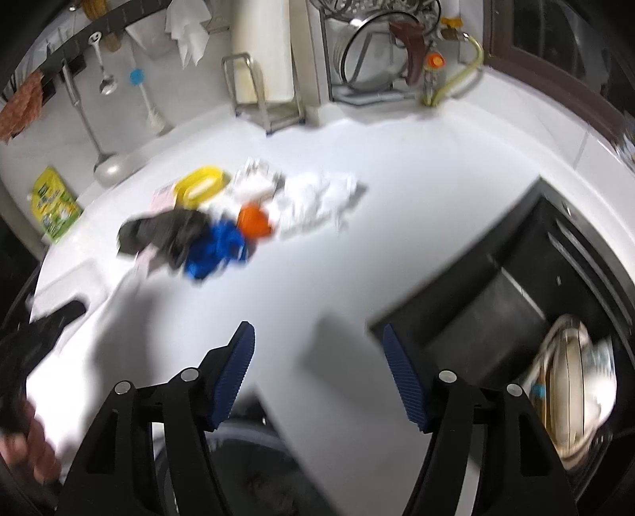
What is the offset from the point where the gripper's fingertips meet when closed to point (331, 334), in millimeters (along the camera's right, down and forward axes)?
(8, 12, 53)

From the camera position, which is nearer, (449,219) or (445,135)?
(449,219)

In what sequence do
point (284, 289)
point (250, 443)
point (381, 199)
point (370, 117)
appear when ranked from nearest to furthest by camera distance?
1. point (250, 443)
2. point (284, 289)
3. point (381, 199)
4. point (370, 117)

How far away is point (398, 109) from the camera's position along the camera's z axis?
16.80 inches

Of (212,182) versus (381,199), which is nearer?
(381,199)

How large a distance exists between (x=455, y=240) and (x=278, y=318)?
187 mm

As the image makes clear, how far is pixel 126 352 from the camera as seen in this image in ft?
0.601

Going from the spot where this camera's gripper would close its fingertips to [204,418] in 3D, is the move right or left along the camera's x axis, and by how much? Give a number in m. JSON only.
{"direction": "left", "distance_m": 0.037}

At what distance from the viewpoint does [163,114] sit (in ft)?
1.304

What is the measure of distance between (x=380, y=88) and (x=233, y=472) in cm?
58.6

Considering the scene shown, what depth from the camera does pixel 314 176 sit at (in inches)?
9.98

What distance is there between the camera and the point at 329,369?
6.57 inches

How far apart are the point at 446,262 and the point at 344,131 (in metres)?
0.293

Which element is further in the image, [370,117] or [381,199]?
[370,117]

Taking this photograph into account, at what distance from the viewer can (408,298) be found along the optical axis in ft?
0.627

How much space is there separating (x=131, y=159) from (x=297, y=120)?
0.414m

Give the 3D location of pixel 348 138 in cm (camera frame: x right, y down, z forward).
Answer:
(4.7, -21.5, 35.2)

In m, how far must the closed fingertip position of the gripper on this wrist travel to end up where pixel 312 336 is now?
0.055

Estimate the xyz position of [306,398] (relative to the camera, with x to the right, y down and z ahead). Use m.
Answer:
(-0.009, 0.090, 0.156)

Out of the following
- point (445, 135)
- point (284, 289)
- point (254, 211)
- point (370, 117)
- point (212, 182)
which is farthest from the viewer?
point (370, 117)

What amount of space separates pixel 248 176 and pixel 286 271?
0.377 feet

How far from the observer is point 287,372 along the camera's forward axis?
168 millimetres

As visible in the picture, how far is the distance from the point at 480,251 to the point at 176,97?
0.653 m

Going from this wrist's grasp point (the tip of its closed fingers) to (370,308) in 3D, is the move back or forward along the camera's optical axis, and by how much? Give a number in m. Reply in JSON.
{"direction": "forward", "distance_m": 0.061}

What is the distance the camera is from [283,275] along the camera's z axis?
216 mm

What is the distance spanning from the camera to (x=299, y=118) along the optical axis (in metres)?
0.395

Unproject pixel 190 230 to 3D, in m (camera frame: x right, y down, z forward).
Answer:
(-0.120, -0.038, 0.202)
